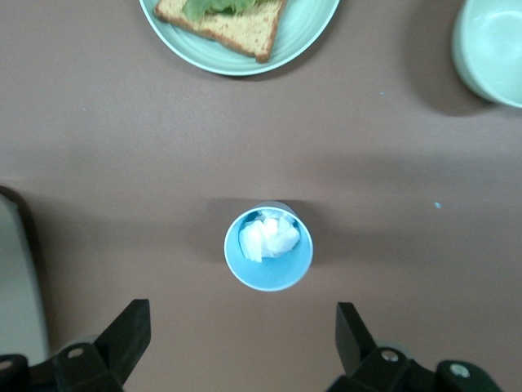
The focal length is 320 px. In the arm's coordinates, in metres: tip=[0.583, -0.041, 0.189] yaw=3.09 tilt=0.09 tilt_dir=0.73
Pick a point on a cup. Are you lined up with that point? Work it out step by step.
Cup: pixel (274, 273)
Where the gripper would land: (263, 239)
Error right in the picture ≈ 0.012 m
Error up in the picture ≈ -0.030 m
Picture right, in the arm's axes = (cos(yaw), sin(yaw)) = (cos(3.09), sin(3.09)) = (-0.999, 0.052)
Picture up, in the arm's axes = (-sin(yaw), cos(yaw)) = (-0.052, -0.999)
Move = error right × picture right + error up × picture up = 0.012 × (-0.999, 0.052) + (-0.030) × (-0.052, -0.999) = (-0.010, 0.031) m
Target = tip + move = (0.583, -0.041) + (-0.010, 0.031) = (0.573, -0.010) m
Length of the move = √((-0.010)² + 0.031²) = 0.033 m
Lined up (within 0.02 m)? 0.033 ≥ 0.02, so no
